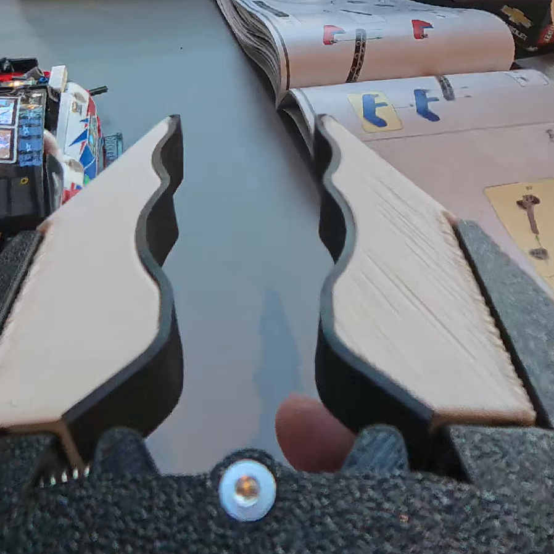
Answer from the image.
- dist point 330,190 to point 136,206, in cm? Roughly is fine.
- approx. 4 cm
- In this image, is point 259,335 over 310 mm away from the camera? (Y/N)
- N
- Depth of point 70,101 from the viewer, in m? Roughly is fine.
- approx. 0.26 m
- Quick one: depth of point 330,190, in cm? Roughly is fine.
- approx. 10 cm
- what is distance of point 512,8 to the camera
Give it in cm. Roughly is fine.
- approx. 45 cm
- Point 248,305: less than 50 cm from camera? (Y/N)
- Y
